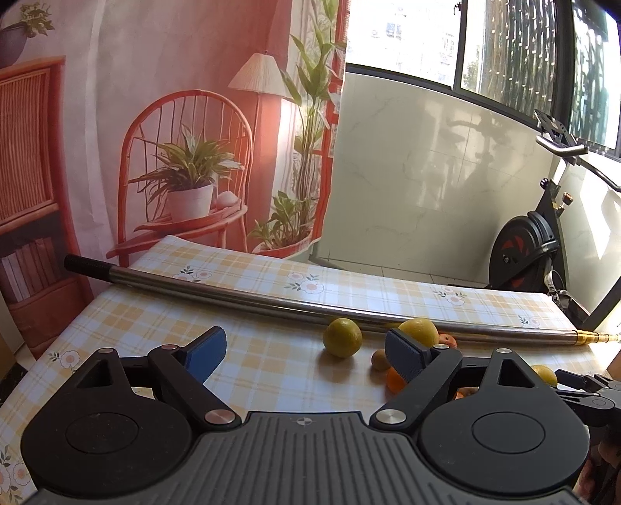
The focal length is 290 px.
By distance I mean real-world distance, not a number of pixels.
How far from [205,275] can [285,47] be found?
736 mm

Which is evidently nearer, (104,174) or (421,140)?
(104,174)

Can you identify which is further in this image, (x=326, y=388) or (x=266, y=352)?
(x=266, y=352)

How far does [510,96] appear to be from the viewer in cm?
117.6

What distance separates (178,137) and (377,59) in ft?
3.86

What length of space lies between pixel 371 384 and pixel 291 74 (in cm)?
89.8

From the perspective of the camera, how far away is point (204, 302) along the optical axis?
0.39 meters

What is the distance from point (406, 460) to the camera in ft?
0.15

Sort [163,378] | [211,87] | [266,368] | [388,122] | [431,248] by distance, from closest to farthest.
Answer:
1. [163,378]
2. [266,368]
3. [211,87]
4. [388,122]
5. [431,248]

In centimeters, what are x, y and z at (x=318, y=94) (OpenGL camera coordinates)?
(5.1, 62.4, -94.4)

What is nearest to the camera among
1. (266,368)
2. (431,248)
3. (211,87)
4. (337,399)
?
(337,399)

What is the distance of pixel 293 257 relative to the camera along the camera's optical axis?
1.21m

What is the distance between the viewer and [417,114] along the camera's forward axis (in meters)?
1.19

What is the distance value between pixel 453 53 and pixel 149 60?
57.58 inches

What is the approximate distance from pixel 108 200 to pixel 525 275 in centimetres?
150.3

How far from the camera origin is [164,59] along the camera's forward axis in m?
0.46

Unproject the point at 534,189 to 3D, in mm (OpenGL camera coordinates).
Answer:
(1323, 423, -1245)

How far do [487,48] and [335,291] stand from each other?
1.75m

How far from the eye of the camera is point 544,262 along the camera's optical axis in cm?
90.6

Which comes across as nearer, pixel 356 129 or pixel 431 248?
pixel 356 129

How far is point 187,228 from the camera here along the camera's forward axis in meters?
0.72

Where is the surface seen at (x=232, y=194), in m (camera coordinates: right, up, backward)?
(-0.211, 0.198, -0.811)

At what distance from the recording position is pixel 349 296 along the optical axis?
0.47 meters
